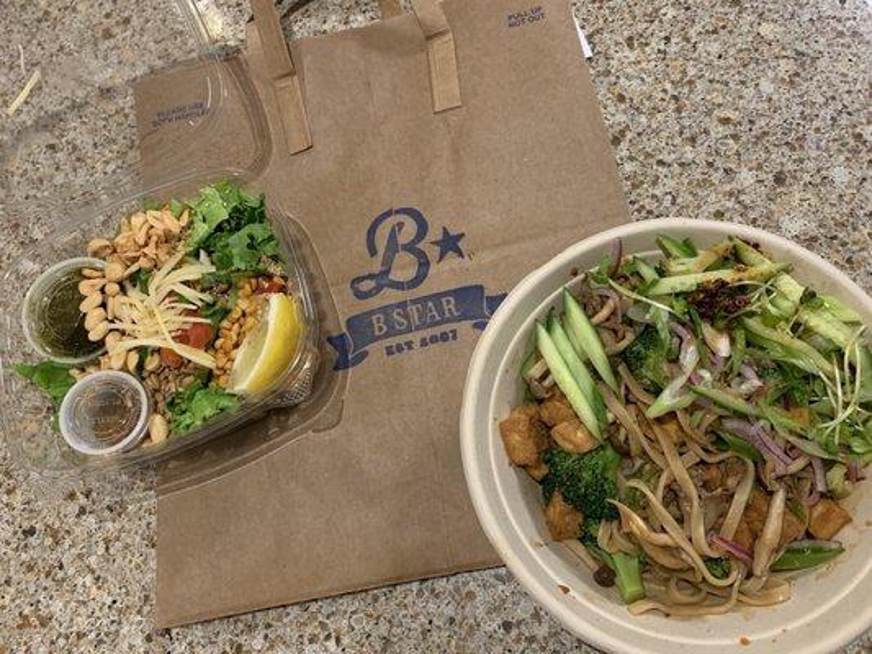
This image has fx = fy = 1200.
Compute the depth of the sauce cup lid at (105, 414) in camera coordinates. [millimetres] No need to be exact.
799
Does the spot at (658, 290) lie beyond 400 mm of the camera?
yes
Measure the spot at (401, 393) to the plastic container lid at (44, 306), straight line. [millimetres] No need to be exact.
252
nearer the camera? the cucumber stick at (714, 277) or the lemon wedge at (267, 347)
cucumber stick
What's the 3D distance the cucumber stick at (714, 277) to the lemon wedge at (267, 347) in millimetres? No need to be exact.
283
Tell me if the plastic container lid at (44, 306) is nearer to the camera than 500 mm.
no
